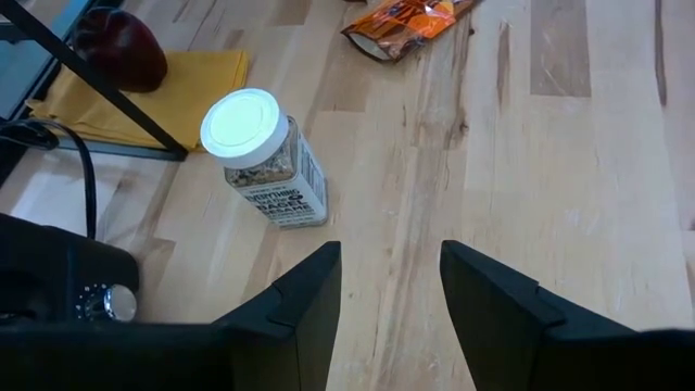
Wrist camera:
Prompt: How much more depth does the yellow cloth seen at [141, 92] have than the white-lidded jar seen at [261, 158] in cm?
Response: 18

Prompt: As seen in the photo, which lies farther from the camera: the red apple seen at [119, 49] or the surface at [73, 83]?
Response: surface at [73, 83]

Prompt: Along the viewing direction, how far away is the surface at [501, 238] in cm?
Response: 24

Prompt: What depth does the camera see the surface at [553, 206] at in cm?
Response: 24

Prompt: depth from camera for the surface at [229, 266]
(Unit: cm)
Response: 27

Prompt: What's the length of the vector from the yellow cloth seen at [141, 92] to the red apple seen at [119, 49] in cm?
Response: 6

